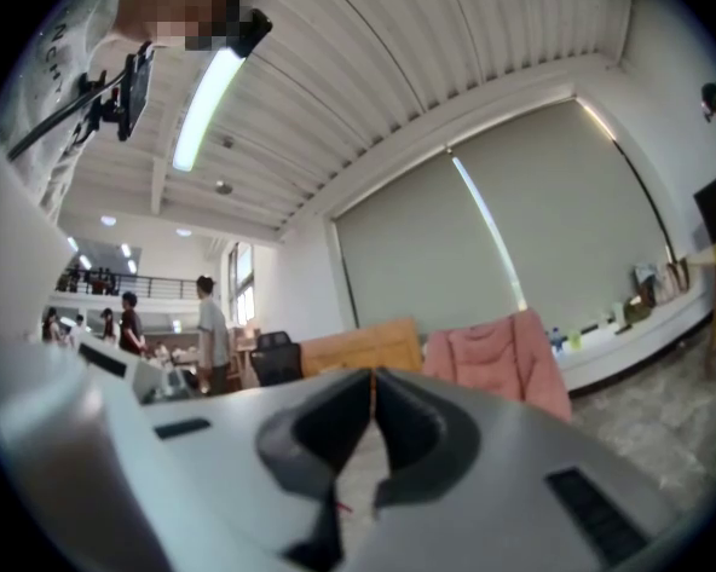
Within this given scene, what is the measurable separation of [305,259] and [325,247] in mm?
434

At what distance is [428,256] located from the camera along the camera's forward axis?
5.412ft

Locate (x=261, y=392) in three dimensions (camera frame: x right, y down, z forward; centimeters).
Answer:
(-4.3, 4.8, 7.0)

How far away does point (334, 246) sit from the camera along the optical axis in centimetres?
235.2

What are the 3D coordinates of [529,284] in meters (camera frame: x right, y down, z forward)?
(1.352, 0.001, 1.091)

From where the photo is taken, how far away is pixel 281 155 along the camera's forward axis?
1.651m

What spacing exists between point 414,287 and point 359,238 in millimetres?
926

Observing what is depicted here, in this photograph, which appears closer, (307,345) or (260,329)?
(307,345)

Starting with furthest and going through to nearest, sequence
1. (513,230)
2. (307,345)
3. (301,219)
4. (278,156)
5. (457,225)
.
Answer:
(301,219) > (307,345) > (278,156) > (457,225) > (513,230)

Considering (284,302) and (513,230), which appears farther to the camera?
(284,302)

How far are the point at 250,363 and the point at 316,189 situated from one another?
7.287 feet

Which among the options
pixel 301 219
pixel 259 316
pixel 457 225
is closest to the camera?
pixel 457 225

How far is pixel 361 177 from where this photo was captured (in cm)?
189.0

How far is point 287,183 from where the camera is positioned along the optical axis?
204.8 centimetres

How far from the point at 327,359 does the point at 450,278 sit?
1.622 m

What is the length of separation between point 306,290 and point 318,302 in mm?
300

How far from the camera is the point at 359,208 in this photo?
221.4 centimetres

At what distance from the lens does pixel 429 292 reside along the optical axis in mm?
1632

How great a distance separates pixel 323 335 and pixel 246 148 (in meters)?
2.273

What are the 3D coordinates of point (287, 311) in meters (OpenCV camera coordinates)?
(-1.104, 0.398, 2.737)

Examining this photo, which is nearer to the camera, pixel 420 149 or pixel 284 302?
pixel 420 149

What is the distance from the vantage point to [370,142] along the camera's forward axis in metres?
1.711

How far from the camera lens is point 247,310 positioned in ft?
15.382
